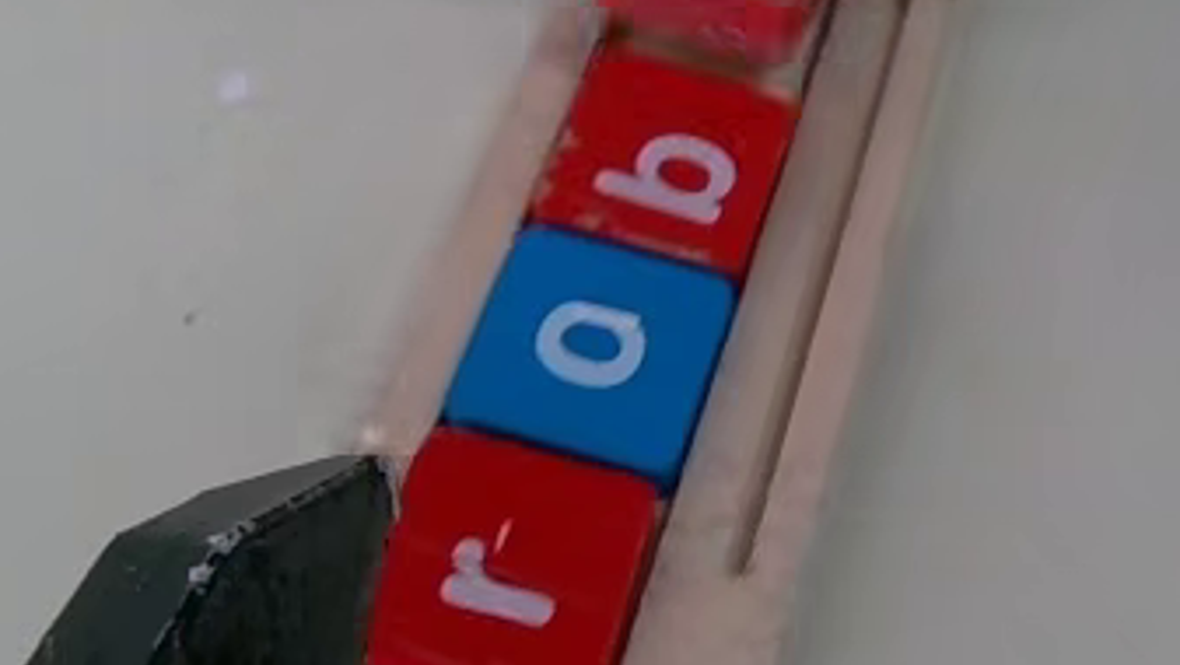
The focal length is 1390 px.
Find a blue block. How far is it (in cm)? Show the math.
Position in the image: (593, 348)
Opposite edges: (480, 316), (704, 385)
Apparent size = √((704 − 480)² + (385 − 316)²) = 234 px
Real size ≈ 3.1 cm
Depth = focal length × real size / apparent size = 1390 × 3.1 / 234 = 18.4 cm
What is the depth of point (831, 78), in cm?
21.1
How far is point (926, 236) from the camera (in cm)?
20.6
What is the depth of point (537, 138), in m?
0.20
